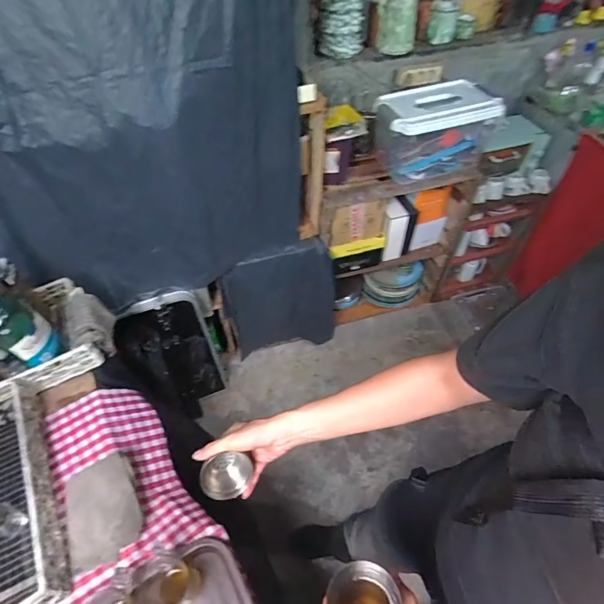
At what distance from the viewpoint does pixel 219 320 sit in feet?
4.874

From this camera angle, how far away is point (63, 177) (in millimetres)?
871

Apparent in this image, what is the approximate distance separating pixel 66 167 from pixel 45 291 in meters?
0.297

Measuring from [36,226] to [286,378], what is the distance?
1.033m

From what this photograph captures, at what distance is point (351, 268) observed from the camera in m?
1.461

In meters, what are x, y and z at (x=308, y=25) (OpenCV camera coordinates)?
(0.018, -0.765, 1.052)

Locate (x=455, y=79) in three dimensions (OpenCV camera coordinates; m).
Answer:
(0.508, -0.737, 1.260)

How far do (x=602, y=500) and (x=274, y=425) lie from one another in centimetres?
38.1

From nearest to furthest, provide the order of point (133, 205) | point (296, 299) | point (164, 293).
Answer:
1. point (133, 205)
2. point (164, 293)
3. point (296, 299)

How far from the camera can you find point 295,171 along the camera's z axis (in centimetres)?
117.6

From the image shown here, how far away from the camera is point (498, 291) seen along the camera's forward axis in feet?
5.485

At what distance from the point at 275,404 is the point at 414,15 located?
4.672 ft

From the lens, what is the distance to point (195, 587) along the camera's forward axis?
637mm

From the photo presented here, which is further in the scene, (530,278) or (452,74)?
(530,278)

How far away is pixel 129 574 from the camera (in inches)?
24.76

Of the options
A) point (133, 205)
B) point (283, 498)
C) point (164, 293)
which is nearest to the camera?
point (133, 205)

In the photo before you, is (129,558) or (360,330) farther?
(360,330)

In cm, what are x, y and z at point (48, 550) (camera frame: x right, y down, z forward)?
(-40.6, 39.9, 60.9)

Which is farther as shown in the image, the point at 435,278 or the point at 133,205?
the point at 435,278

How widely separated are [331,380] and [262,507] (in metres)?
0.551

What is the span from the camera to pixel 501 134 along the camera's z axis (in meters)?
1.317

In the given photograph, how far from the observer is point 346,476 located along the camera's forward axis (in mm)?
1357

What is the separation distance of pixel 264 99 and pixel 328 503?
127.3 centimetres
